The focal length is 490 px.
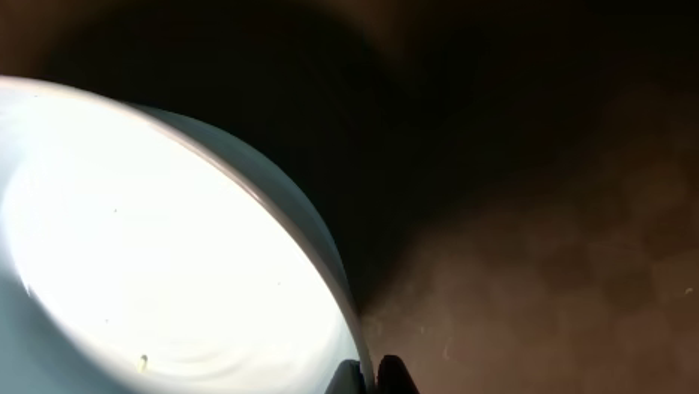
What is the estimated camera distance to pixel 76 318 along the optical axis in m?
0.14

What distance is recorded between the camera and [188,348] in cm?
13.5

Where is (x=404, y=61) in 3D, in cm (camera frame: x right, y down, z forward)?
(1.2, -3.0, 11.0)

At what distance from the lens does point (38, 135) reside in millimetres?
111

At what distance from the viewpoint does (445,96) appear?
0.364 ft

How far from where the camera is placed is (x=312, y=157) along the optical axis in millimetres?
118

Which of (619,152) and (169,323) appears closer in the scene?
(619,152)

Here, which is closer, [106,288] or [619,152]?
[619,152]

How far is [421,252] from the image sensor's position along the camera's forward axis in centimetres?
12.3

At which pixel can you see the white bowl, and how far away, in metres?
(109, 255), 0.127 metres

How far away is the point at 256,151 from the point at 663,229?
100mm

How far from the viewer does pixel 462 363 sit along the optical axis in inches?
5.18

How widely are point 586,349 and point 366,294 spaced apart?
0.06 metres

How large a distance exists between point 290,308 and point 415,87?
0.06 metres

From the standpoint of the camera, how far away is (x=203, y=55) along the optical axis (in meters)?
0.11

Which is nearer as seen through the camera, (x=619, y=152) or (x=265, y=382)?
(x=619, y=152)

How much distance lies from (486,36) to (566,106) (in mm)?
24

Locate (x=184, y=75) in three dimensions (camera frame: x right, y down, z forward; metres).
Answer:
(-0.039, -0.028, 0.115)
